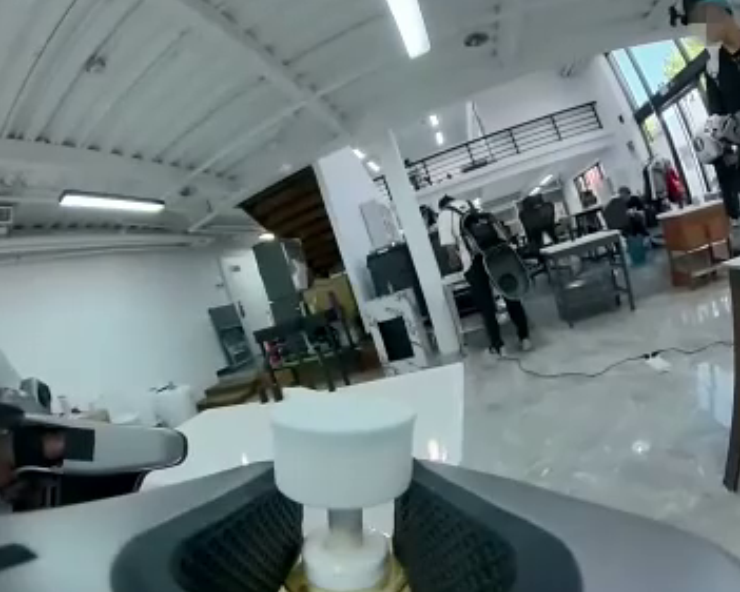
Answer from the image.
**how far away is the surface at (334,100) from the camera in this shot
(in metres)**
approx. 2.987m

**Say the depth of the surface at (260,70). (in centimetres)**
approx. 200.6cm

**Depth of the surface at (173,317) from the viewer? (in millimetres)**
approx. 4250mm

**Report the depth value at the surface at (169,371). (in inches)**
approx. 154.1in

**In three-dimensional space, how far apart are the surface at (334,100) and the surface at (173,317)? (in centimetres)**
approx. 367.5cm

